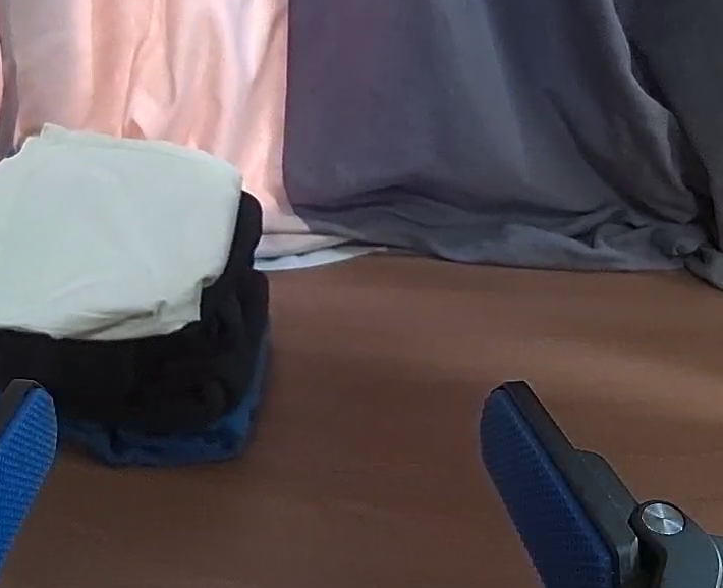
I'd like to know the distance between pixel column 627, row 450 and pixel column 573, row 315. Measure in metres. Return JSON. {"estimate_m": 0.199}
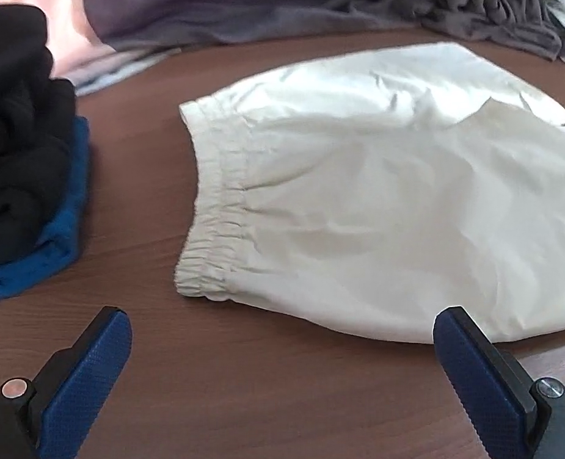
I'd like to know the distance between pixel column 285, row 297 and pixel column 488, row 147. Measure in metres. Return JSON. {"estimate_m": 0.214}
